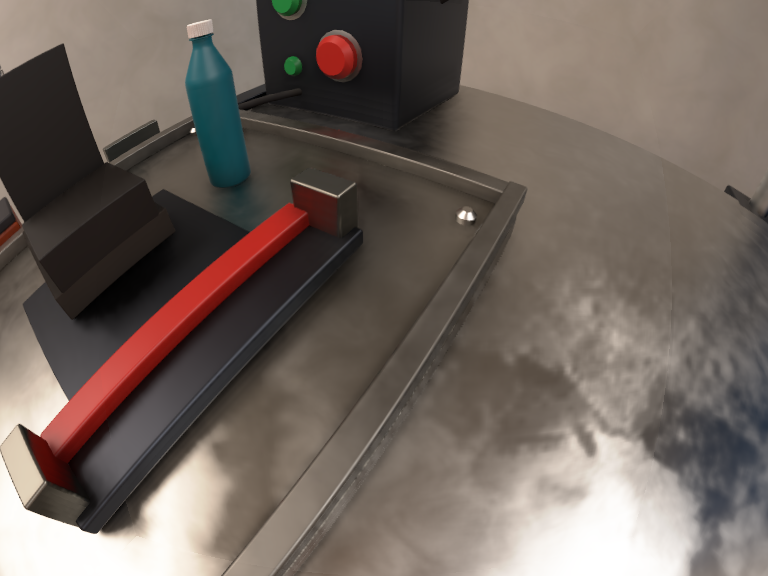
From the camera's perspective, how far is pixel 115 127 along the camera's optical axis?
182.7 cm

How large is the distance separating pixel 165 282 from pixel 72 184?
0.661ft

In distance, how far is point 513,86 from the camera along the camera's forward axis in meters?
1.814

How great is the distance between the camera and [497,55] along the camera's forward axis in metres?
1.734

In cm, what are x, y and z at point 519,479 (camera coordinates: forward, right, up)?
(25.7, 11.1, -15.6)

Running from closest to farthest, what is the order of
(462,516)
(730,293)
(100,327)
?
1. (462,516)
2. (100,327)
3. (730,293)

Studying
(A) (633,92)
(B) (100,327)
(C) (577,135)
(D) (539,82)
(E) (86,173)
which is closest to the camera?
(B) (100,327)

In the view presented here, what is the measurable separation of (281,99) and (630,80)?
179.3 centimetres

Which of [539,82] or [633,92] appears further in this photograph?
[539,82]

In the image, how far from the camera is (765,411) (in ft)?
0.872

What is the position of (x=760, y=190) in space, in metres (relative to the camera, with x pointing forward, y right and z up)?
(0.575, 0.997, 0.258)

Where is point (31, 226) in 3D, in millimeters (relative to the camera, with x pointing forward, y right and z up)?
(272, -396, 69)

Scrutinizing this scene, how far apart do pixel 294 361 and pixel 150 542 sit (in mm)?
182

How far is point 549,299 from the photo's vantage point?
387 millimetres

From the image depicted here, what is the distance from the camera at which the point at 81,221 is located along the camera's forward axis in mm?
268

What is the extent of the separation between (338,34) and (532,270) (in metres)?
0.535

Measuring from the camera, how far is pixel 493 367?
0.330 m

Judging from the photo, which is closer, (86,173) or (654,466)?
(654,466)

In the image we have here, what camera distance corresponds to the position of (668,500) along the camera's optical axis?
0.740 feet

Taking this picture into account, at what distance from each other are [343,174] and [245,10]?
2.897m

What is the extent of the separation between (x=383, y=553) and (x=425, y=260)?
0.265 meters

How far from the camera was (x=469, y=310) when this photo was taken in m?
0.358
